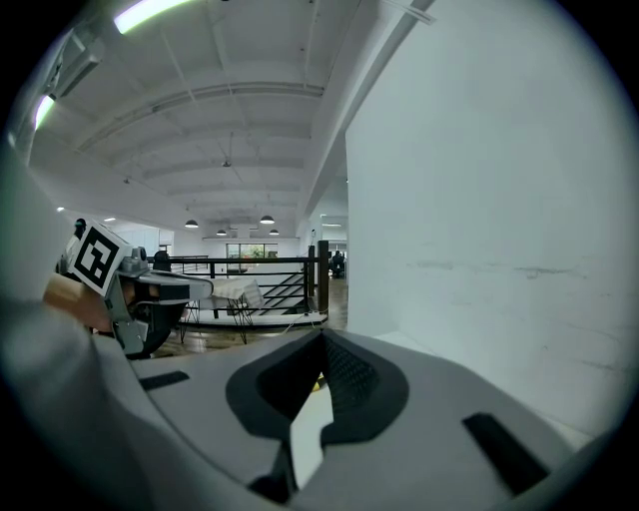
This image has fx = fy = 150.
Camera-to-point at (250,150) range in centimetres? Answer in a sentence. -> In camera coordinates, the point at (250,150) has a depth of 320cm.
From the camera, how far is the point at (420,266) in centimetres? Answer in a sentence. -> Looking through the camera, the point at (420,266) is about 48cm away.
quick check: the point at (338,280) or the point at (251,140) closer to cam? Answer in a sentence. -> Out of the point at (338,280) and the point at (251,140), closest to the camera is the point at (251,140).
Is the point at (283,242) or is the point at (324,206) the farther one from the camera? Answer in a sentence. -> Of the point at (283,242) and the point at (324,206), the one sitting further away is the point at (283,242).
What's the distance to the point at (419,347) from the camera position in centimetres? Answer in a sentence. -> The camera's distance to the point at (419,347) comes out to 42cm.
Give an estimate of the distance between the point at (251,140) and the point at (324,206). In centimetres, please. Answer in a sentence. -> The real-world distance between the point at (251,140) and the point at (324,206) is approximately 282cm.
